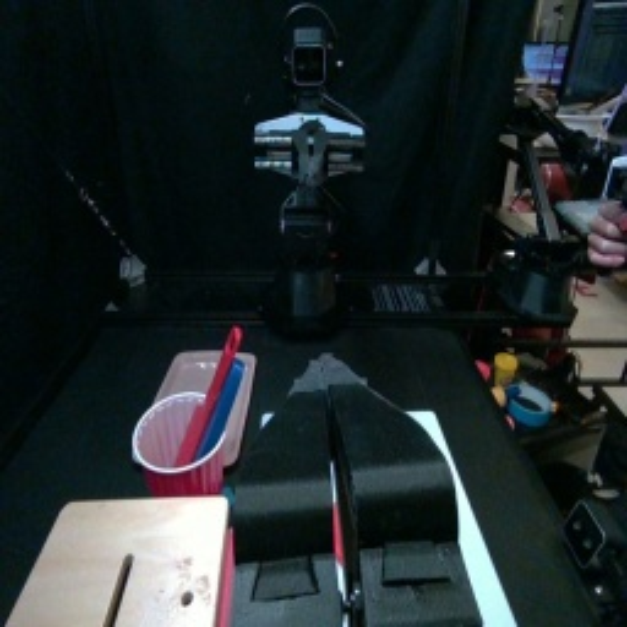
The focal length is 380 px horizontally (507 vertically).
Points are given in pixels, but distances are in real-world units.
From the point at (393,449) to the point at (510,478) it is 47.5 centimeters.
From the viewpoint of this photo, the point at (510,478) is 47.6 centimeters away.
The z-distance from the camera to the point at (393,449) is 8.2 centimeters.
